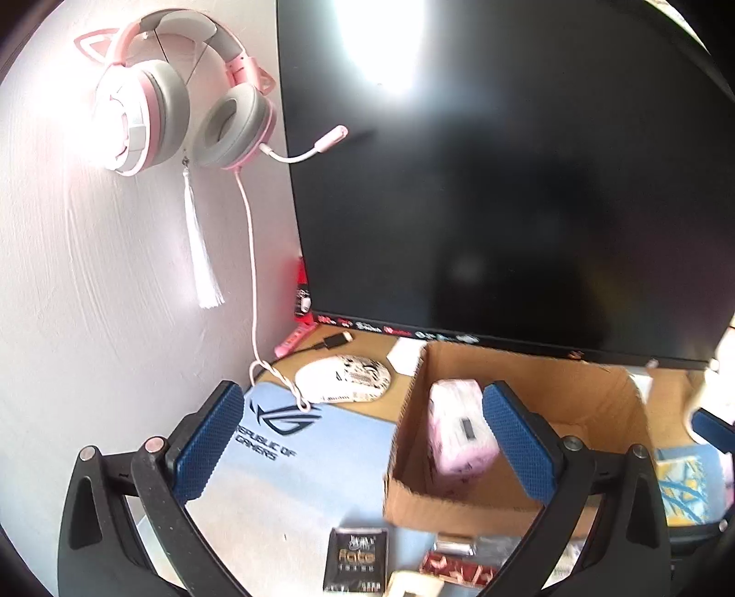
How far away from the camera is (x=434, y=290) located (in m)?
0.258

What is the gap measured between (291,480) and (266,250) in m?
0.303

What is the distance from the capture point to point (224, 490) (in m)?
0.218

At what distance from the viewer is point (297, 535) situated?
0.607ft

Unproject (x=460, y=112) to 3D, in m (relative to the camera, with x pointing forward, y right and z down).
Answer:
(0.164, 0.070, -0.136)

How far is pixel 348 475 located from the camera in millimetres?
245

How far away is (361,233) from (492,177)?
12.2 centimetres

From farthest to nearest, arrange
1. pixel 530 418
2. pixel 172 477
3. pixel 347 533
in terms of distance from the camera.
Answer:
pixel 347 533, pixel 530 418, pixel 172 477

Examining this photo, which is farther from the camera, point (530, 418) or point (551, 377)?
point (551, 377)

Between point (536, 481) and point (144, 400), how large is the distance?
33.7 cm

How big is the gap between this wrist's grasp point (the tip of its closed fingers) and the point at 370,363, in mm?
229

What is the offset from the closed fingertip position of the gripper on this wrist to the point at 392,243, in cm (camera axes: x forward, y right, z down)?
(11.3, 2.5, -8.5)

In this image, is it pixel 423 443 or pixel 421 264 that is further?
pixel 423 443

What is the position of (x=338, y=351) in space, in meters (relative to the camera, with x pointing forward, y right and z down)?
(0.416, -0.038, 0.075)

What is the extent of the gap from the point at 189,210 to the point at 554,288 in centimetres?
35.8

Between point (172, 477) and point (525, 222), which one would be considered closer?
point (172, 477)

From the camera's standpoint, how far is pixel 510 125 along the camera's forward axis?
15.6cm

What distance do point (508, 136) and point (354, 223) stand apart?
0.150 meters

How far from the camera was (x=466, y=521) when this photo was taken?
0.465 ft

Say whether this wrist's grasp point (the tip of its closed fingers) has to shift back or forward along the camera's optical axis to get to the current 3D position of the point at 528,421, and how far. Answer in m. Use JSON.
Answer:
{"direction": "back", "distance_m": 0.057}

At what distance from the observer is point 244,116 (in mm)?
203

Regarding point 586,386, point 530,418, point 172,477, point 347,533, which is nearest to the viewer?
point 172,477

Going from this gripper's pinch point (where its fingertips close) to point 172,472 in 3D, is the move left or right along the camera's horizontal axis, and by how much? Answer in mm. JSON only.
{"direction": "left", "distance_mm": 51}

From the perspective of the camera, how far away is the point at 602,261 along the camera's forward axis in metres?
0.183

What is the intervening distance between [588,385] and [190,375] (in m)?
0.456

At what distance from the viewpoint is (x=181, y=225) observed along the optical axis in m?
0.250

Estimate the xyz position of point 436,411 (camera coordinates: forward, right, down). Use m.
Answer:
(0.188, 0.052, 0.079)
